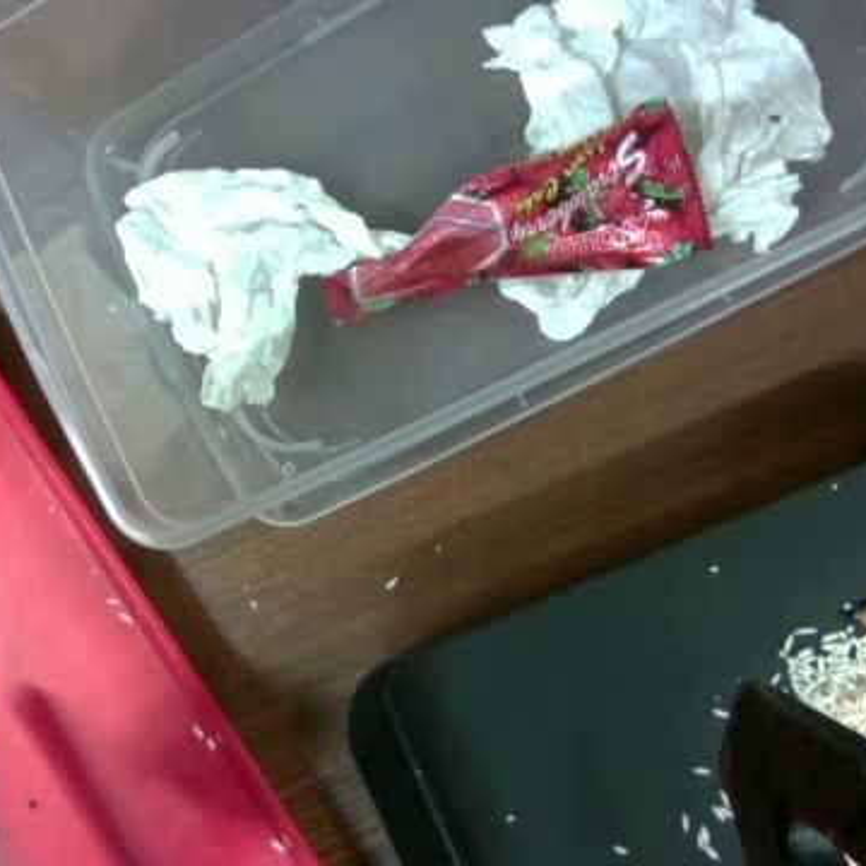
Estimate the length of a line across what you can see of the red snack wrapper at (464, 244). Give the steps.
Actual size ≈ 13.2 cm
Endpoints: (330, 287), (694, 171)
Size in the image = √((694 − 330)² + (287 − 171)²) = 382 px
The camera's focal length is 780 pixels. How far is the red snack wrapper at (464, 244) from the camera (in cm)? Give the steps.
Depth = focal length × actual size ÷ size in the image = 780 × 13.2 ÷ 382 = 27.0 cm
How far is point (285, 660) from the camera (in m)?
0.32
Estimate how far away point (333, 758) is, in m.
0.31
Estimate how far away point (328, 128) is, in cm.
31.9
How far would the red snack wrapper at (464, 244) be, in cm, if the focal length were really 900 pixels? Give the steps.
Depth = focal length × actual size ÷ size in the image = 900 × 13.2 ÷ 382 = 31.1 cm
